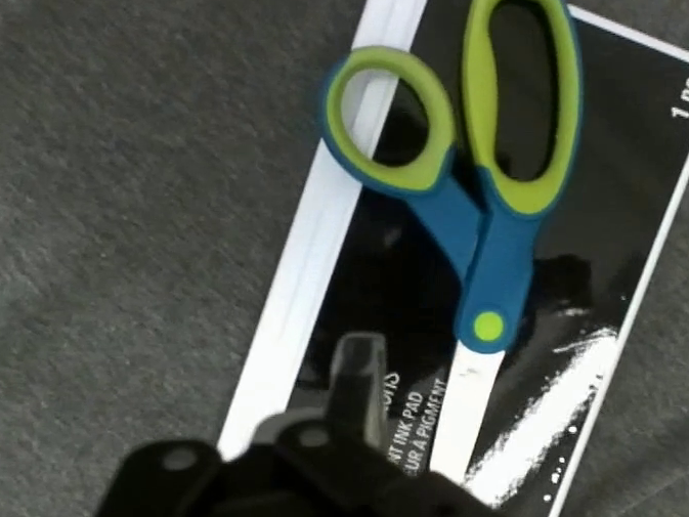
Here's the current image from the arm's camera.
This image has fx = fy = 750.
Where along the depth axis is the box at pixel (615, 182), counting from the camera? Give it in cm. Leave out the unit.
25.4

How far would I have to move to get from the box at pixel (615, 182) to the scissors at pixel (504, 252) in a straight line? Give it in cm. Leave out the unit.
5.0

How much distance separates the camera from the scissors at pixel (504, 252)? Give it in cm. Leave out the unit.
24.4

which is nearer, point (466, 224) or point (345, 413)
point (345, 413)

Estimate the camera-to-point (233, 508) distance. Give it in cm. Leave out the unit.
11.1

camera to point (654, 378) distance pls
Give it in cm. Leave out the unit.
27.0

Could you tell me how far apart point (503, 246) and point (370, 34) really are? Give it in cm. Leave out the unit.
8.5

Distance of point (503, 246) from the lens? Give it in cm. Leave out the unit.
24.4

